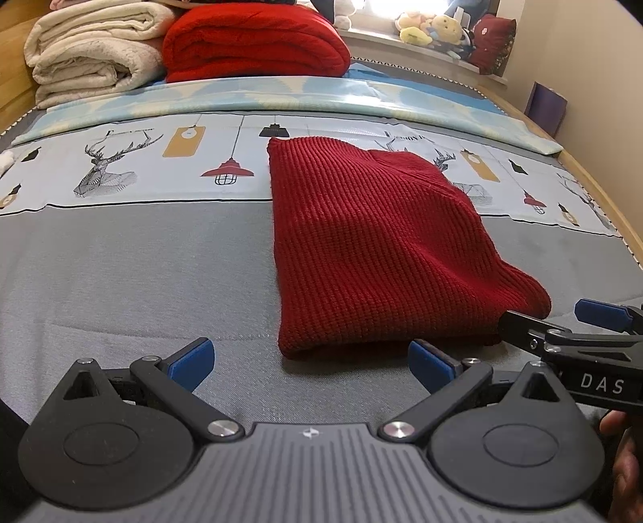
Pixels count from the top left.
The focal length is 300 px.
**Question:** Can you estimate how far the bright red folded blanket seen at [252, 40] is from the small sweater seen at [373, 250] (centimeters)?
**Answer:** 79.3 cm

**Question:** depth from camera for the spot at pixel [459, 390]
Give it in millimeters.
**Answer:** 74 mm

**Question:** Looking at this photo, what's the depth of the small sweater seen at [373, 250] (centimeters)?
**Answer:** 23.5 cm

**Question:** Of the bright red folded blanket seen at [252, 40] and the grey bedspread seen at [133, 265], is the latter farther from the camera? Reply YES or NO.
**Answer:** NO

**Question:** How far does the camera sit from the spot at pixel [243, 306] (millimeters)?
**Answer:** 281 mm

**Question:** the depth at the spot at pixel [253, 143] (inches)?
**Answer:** 19.3 in

